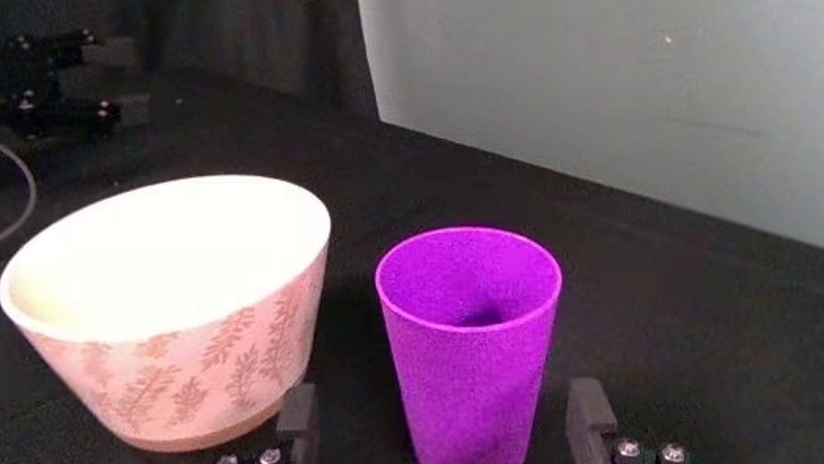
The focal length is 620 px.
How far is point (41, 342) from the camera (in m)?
0.22
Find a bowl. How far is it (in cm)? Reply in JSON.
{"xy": [167, 299], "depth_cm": 32.1}
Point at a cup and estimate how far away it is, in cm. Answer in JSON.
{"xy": [467, 346], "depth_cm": 19.2}
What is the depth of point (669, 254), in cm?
37.4
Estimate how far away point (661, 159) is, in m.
0.73
